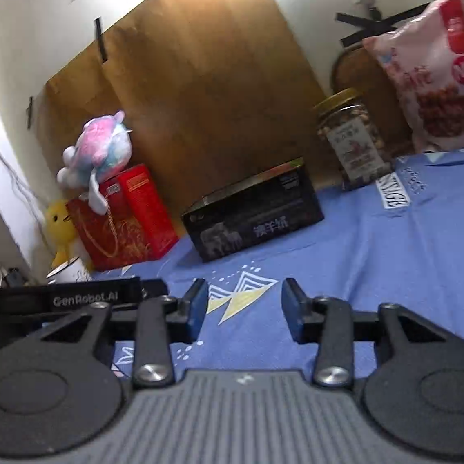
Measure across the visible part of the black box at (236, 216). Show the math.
Actual size ~ 19.7 cm
Endpoints: (189, 234), (313, 188)
Size in the image = sqrt((313 - 189)**2 + (234 - 188)**2) = 132 px
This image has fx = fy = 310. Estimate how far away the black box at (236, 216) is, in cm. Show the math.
Distance = focal length * actual size / size in the image = 310 * 19.7 / 132 = 46.3 cm
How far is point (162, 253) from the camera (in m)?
0.618
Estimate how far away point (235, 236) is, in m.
0.445
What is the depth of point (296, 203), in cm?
41.5
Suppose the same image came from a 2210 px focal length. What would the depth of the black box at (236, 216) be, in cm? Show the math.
Distance = focal length * actual size / size in the image = 2210 * 19.7 / 132 = 329.8 cm
